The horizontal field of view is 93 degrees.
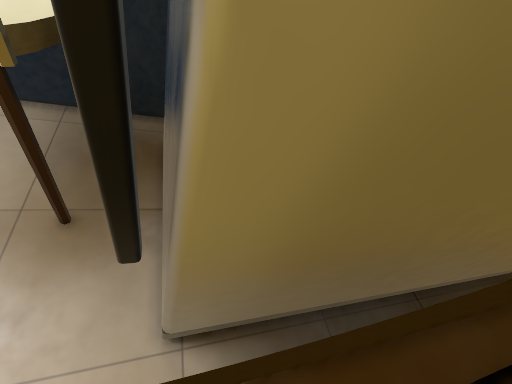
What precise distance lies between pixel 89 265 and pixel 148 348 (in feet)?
0.942

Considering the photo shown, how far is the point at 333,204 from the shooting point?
270mm

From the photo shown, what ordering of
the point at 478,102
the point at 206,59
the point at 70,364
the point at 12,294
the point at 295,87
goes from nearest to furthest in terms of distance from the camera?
the point at 206,59 → the point at 295,87 → the point at 478,102 → the point at 70,364 → the point at 12,294

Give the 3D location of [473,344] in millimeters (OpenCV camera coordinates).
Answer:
(624, 437, 694)

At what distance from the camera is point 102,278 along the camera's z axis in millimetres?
680

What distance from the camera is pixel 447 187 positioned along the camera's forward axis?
0.987 feet

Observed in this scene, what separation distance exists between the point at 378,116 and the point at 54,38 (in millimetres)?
639

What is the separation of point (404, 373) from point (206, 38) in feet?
2.592

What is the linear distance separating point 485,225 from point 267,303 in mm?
472

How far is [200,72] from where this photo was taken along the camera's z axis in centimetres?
13.2

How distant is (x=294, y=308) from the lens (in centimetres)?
68.8

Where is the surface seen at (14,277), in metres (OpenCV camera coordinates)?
(-0.621, 0.220, 0.622)

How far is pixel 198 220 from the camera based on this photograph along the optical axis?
0.769 feet

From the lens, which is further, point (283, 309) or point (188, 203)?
point (283, 309)

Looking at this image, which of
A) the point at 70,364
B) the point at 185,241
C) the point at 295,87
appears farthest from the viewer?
the point at 70,364

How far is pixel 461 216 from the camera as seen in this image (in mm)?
397

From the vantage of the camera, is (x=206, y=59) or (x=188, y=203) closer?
(x=206, y=59)

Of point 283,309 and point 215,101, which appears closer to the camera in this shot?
point 215,101

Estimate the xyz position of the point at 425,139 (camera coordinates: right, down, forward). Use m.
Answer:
(0.151, -0.047, 0.215)

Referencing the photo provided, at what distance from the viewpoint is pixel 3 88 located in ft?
1.416

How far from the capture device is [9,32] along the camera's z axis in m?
0.410

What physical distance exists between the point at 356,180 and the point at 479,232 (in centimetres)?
45.2

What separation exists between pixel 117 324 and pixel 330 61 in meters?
0.754
